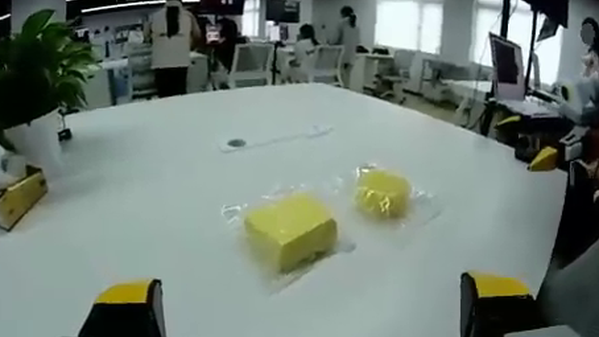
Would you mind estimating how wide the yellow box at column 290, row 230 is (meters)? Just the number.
0.096

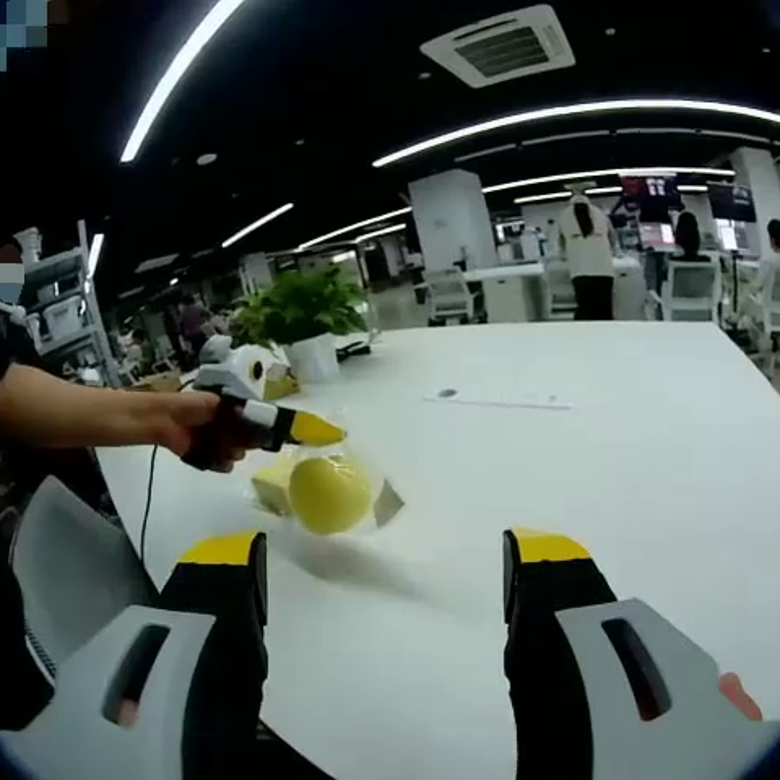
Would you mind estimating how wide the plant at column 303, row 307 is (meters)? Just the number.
0.184

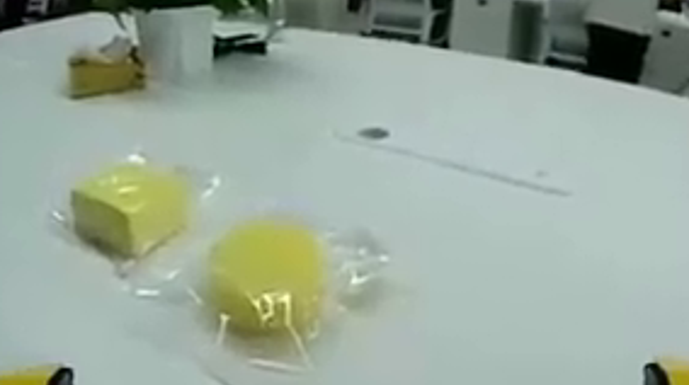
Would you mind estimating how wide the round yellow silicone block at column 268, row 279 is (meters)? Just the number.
0.074

